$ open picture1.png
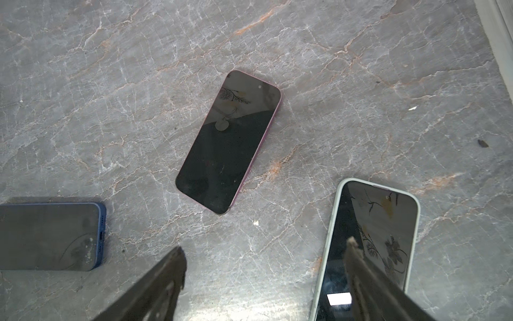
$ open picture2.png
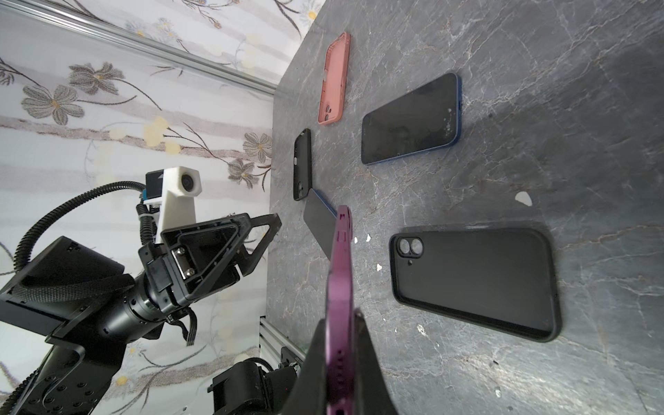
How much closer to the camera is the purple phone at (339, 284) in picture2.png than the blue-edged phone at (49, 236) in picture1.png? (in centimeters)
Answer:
13.6 cm
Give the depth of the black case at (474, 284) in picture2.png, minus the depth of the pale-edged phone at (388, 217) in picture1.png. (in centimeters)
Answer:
3.2 cm
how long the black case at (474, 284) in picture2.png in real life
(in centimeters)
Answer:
15.2 cm
